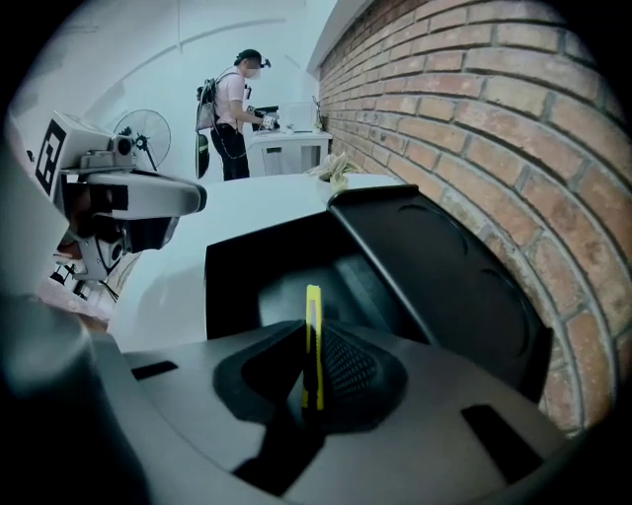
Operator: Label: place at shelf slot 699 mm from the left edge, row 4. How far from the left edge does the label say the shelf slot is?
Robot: The label says the slot is 699 mm from the left edge.
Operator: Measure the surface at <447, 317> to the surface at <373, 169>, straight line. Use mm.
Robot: The segment joining the surface at <447, 317> and the surface at <373, 169> has a length of 582 mm.
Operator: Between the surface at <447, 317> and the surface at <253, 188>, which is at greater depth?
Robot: Between the surface at <447, 317> and the surface at <253, 188>, the object deeper in the scene is the surface at <253, 188>.
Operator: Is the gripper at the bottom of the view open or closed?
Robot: It looks closed
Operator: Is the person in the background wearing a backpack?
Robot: Yes, the person is wearing a backpack.
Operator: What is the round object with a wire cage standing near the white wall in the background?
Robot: A fan
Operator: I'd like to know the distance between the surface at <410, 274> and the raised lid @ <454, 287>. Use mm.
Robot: The distance from the surface at <410, 274> to the raised lid @ <454, 287> is 39 mm.
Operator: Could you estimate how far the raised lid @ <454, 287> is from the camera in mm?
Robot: From where the picture was taken, the raised lid @ <454, 287> is about 86 mm away.
